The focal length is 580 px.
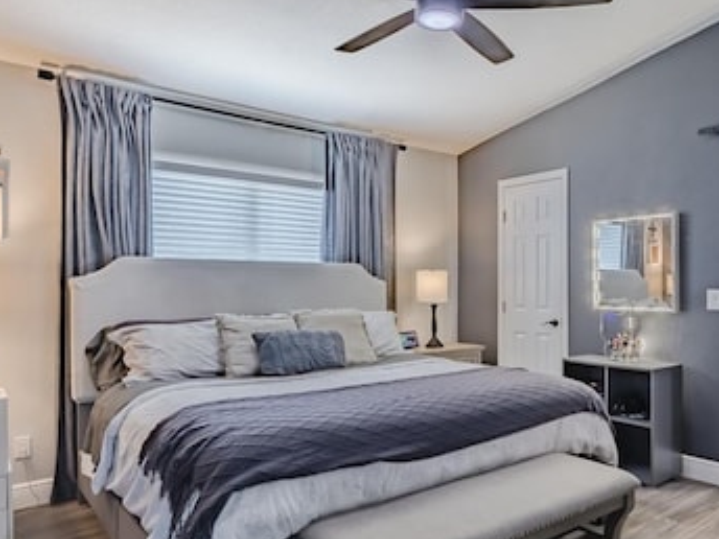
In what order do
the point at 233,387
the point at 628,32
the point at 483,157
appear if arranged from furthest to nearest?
the point at 483,157 → the point at 628,32 → the point at 233,387

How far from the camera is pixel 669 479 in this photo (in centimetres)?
337

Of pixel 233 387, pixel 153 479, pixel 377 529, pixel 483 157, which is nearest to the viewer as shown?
pixel 377 529

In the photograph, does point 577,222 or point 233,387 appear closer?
point 233,387

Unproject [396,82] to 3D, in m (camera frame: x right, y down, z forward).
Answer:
(0.28, -1.26, 4.02)

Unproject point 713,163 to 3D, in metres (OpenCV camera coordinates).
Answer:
(2.24, -0.68, 3.34)

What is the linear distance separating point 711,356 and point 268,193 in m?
3.32

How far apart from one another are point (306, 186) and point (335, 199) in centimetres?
24

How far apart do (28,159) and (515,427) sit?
10.4 feet

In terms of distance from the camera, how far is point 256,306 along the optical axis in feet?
13.9

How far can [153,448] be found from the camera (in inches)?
90.2

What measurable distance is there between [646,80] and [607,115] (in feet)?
1.24

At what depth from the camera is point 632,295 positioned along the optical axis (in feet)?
12.6

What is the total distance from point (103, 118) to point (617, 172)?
3.37 metres

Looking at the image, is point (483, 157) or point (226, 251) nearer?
point (226, 251)

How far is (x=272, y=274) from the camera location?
4303mm

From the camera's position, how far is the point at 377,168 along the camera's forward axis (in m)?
4.94

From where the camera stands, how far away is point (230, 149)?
14.6ft

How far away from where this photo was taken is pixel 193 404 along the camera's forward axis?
98.9 inches

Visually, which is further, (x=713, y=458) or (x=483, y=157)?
(x=483, y=157)

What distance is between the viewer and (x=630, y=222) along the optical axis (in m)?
3.84

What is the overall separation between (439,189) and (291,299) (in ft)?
6.23

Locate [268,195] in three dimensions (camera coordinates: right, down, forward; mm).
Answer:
(-630, -545, 4590)
